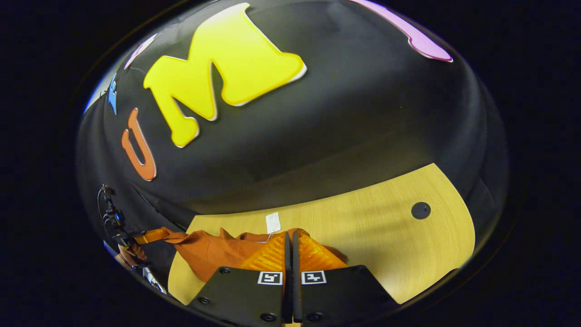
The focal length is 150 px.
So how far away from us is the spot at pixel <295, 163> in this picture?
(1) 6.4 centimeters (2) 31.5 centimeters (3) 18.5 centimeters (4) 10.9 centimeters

2

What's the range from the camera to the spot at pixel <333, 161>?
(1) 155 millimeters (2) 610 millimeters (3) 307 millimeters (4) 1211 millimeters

3

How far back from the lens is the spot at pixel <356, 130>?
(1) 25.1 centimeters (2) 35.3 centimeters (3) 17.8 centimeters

1

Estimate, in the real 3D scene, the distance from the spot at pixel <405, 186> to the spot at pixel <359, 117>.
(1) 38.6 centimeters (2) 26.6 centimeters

2

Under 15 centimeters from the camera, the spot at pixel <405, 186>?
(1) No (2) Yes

1

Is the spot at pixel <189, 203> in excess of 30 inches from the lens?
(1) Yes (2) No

2

